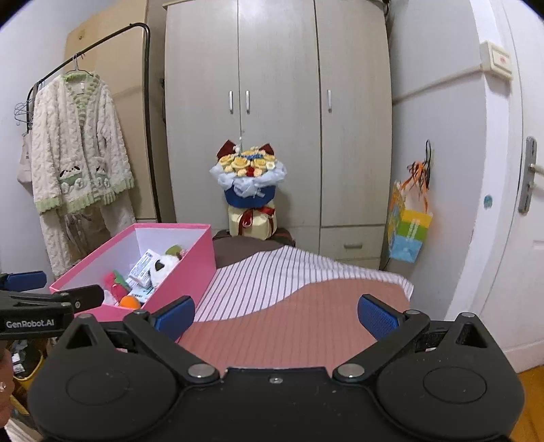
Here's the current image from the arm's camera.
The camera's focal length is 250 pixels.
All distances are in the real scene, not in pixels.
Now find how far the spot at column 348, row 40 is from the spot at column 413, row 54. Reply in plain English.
The 3D distance between the spot at column 413, row 54 and the spot at column 348, row 40 comes to 302 mm.
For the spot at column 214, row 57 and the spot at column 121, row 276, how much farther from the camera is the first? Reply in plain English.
Compared with the spot at column 121, row 276, the spot at column 214, row 57 is farther from the lens by 441 mm.
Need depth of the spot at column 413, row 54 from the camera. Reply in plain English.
From where the picture was taken, the spot at column 413, row 54 is about 714 mm away.
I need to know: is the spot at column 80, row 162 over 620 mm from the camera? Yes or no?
yes
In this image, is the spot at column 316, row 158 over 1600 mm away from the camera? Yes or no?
no
